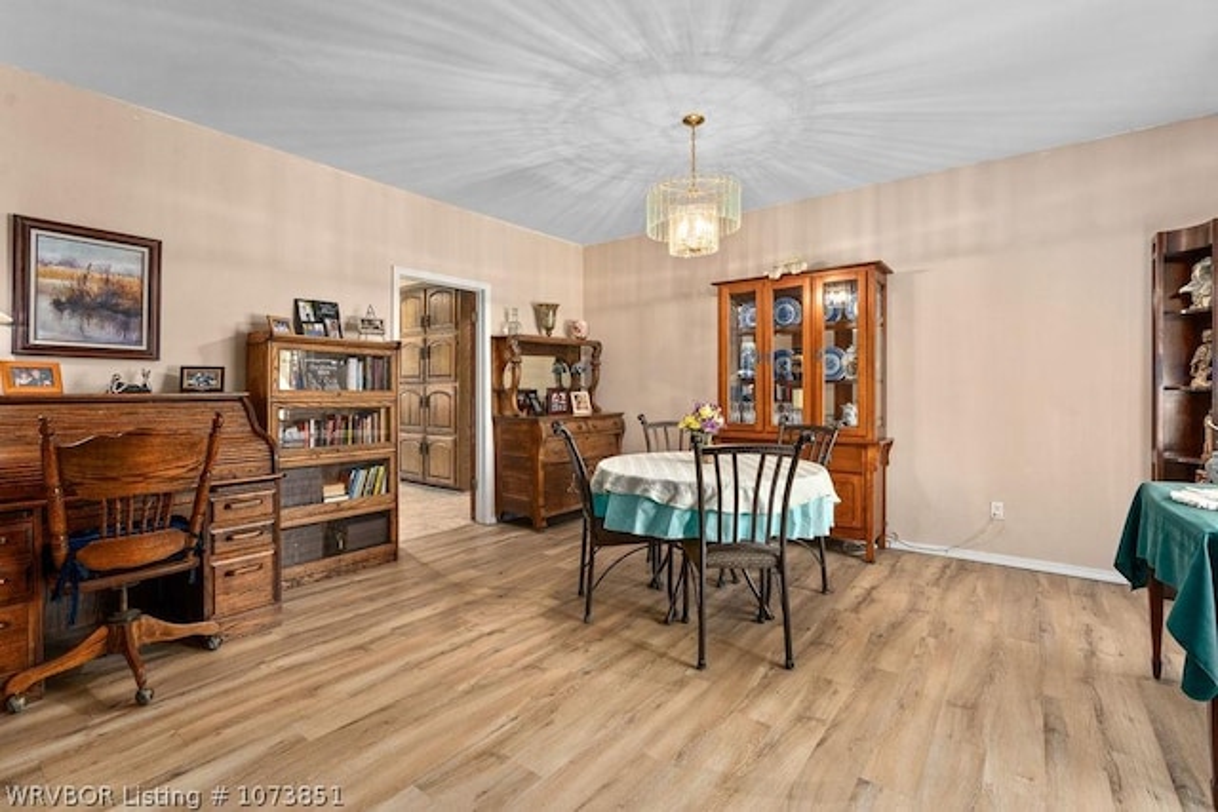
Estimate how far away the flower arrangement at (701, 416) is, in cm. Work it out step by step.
Endpoints: (678, 423), (725, 423)
True size ≈ 24.7 cm
Size in pixels = 725 - 678 = 47 px
Focal length ≈ 580 px
Distance = focal length * true size / size in pixels = 580 * 24.7 / 47 = 304.8 cm
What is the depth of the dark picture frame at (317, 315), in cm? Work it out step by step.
Endpoints: (292, 318), (341, 318)
True size ≈ 31.2 cm
Size in pixels = 341 - 292 = 49 px
Distance = focal length * true size / size in pixels = 580 * 31.2 / 49 = 369.3 cm
